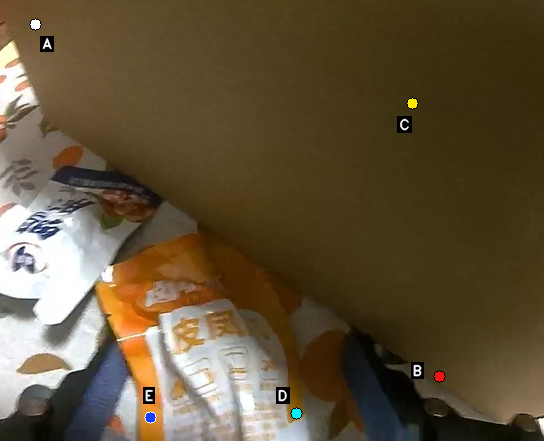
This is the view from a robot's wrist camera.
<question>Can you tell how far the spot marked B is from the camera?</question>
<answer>around 109 millimetres</answer>
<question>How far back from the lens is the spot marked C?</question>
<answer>around 53 millimetres</answer>
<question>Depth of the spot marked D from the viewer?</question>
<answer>around 103 millimetres</answer>
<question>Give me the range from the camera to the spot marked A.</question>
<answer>around 105 millimetres</answer>
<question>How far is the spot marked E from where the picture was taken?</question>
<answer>around 94 millimetres</answer>
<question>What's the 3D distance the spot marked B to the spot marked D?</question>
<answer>around 56 millimetres</answer>
